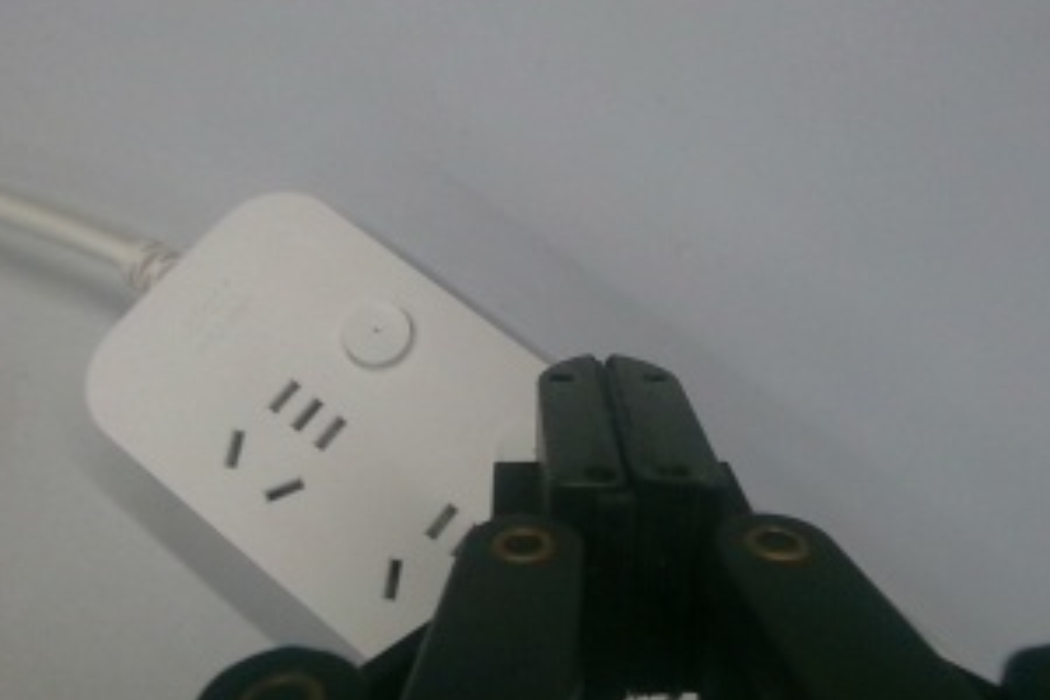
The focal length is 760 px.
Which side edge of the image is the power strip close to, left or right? left
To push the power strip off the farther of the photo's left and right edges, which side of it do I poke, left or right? left
